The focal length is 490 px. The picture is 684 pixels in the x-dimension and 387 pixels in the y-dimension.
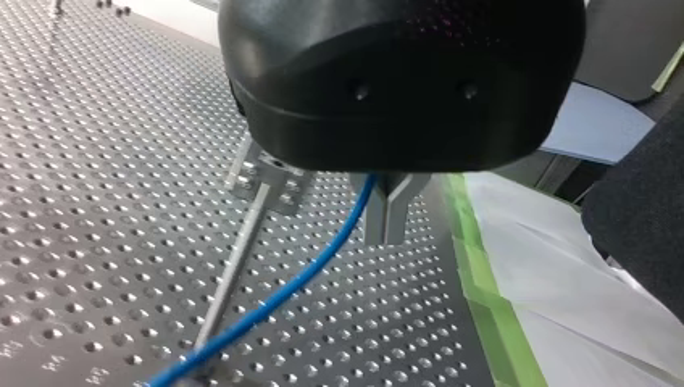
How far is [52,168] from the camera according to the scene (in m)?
0.350

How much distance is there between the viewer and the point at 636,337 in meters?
0.521

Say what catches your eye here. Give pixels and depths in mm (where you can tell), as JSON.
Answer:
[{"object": "blue cable", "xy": [308, 279]}, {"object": "thin plain post", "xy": [229, 274], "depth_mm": 229}]

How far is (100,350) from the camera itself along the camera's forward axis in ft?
0.790

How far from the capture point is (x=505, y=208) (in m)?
0.709

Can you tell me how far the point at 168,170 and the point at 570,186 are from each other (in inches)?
46.57

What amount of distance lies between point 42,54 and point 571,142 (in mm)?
813

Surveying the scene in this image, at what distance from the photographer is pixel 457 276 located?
1.501 ft

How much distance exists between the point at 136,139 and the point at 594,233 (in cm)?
72.0

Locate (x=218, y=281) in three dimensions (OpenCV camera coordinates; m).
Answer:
(-0.085, 0.048, 0.322)

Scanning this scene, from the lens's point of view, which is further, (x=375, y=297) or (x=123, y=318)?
(x=375, y=297)

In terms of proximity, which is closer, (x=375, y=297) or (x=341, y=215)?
(x=375, y=297)

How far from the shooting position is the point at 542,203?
81.8 centimetres

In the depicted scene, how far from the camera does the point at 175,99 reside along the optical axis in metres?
0.547

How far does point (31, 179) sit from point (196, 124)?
201mm

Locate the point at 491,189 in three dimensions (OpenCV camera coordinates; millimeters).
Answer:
(220, -30, 753)

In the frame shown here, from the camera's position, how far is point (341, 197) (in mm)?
503

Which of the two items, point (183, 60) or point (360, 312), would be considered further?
point (183, 60)
